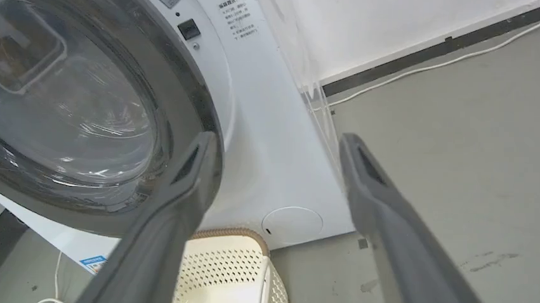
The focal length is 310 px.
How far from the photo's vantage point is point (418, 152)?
716 millimetres

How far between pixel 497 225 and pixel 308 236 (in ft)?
1.08

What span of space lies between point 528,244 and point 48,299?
112.3 centimetres

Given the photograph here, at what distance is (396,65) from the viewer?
37.33 inches

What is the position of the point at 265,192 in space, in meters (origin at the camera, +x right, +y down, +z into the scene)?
(-0.008, 0.069, 0.542)

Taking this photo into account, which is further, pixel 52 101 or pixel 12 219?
pixel 12 219

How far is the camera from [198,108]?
35.6 centimetres

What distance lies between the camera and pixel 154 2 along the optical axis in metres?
0.36

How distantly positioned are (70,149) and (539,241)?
781mm

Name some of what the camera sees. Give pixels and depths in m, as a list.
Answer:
- door (48,88): 0.460 m

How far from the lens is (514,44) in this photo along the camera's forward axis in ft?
2.72

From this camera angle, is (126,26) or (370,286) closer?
(126,26)

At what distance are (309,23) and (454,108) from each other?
1.495ft

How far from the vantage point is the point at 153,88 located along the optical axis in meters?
0.35

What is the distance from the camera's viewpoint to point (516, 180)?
573 mm

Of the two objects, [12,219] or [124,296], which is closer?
[124,296]

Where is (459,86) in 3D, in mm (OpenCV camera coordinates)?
(499, -172, 806)

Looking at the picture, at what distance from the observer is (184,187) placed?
0.09m
